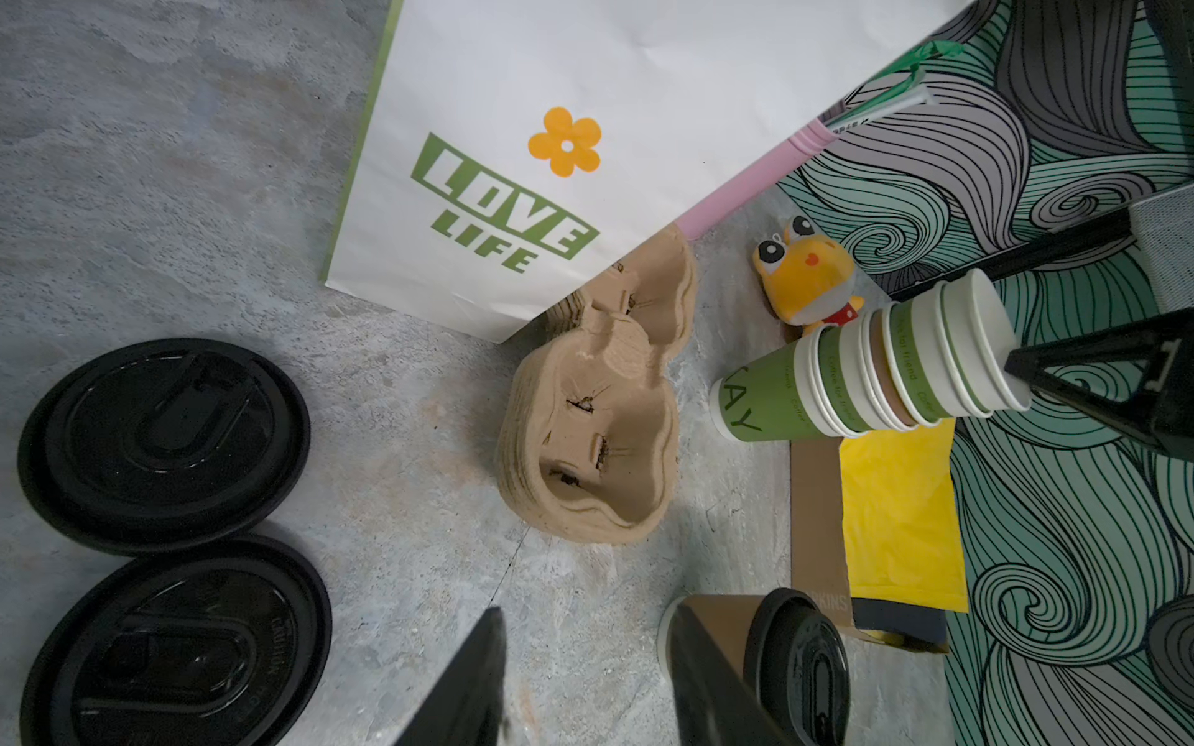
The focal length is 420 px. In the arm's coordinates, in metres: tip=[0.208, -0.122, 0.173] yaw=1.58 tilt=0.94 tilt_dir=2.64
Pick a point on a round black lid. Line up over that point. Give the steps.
Round black lid: at (798, 674)
Spot straight below the gripper: (409, 570)
Error right in the picture ≈ 0.189 m
Error up in the picture ≈ -0.054 m
Picture right, in the arm's axes = (cos(yaw), sin(yaw)) = (cos(1.58), sin(1.58)) = (-0.009, 1.000)
Picture up, in the arm's axes = (-sin(yaw), cos(yaw)) = (-1.000, -0.009)
Move = error right * picture right + error up * picture up = 0.189 * (-0.009, 1.000) + (-0.054) * (-1.000, -0.009) = (0.052, 0.189) m
Goal = tip + move = (0.208, -0.122) + (0.052, 0.189) = (0.260, 0.067) m
Length of the move = sqrt(0.052^2 + 0.189^2) = 0.196 m
Lined up before the move (within 0.02 m)? 0.196 >= 0.02, so no
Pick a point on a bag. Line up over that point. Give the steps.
Bag: at (561, 120)
Spot straight below the gripper: (409, 570)
Error right in the picture ≈ -0.007 m, after correcting for the viewing angle (in raw pixels, the point is right of the landing spot)
Error up in the picture ≈ 0.137 m
Picture right, in the arm's axes = (cos(yaw), sin(yaw)) = (cos(1.58), sin(1.58)) = (-0.009, 1.000)
Picture up, in the arm's axes = (-sin(yaw), cos(yaw)) = (-1.000, -0.009)
Move = error right * picture right + error up * picture up = -0.007 * (-0.009, 1.000) + 0.137 * (-1.000, -0.009) = (-0.137, -0.008) m
Goal = tip + move = (0.208, -0.122) + (-0.137, -0.008) = (0.071, -0.130) m
Length of the move = sqrt((-0.137)^2 + (-0.008)^2) = 0.137 m
Lined up before the move (within 0.02 m)? 0.137 >= 0.02, so no
